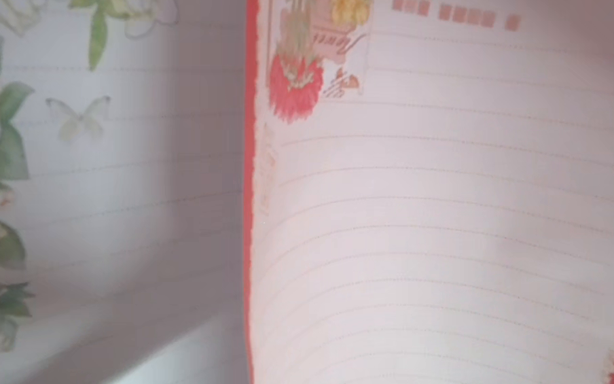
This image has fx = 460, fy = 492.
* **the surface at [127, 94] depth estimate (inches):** 3.5
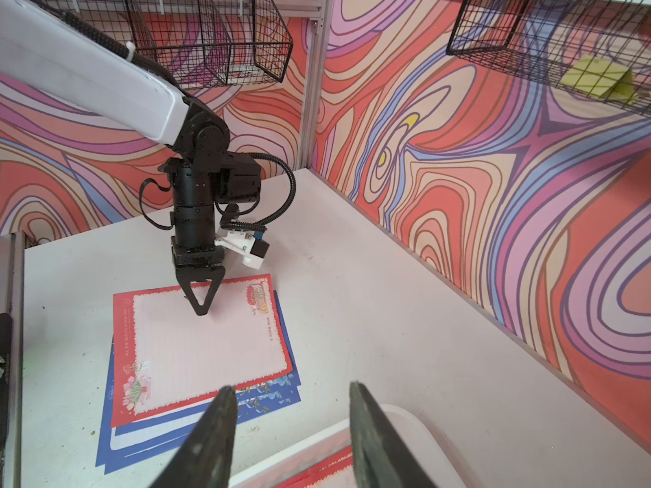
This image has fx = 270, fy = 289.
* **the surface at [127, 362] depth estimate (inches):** 14.9
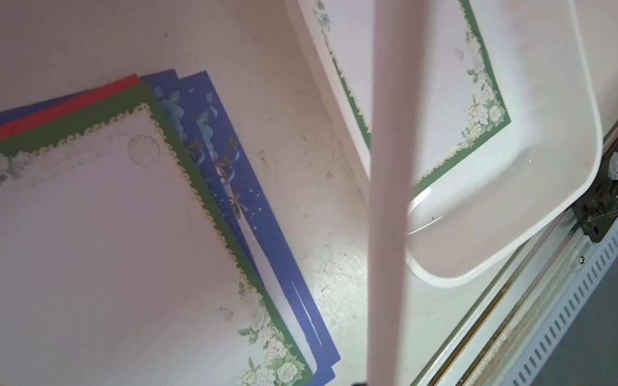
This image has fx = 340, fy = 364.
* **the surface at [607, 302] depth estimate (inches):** 15.5
